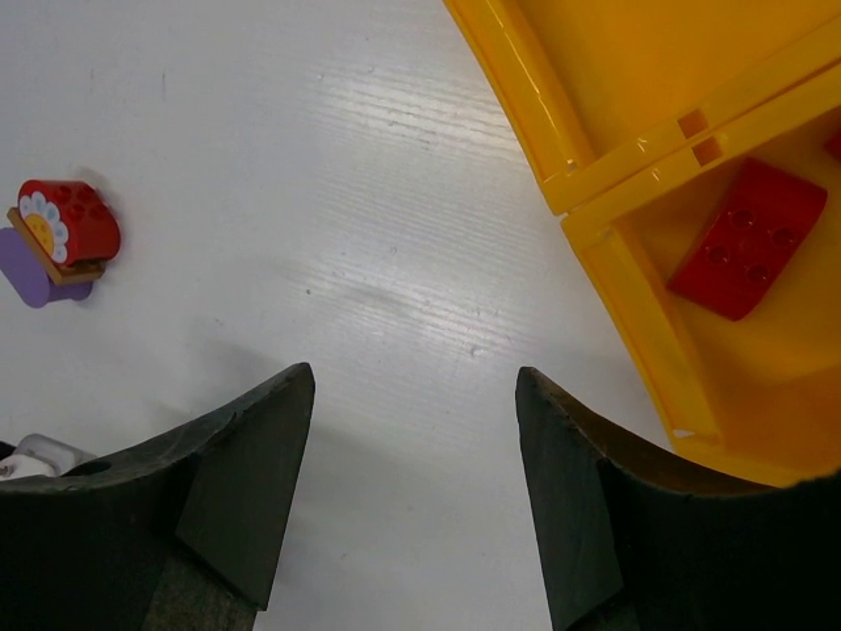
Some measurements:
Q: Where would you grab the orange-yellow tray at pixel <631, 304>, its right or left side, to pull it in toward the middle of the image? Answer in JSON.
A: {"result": "left"}
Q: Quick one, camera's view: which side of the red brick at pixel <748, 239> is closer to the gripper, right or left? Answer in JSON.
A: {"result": "left"}
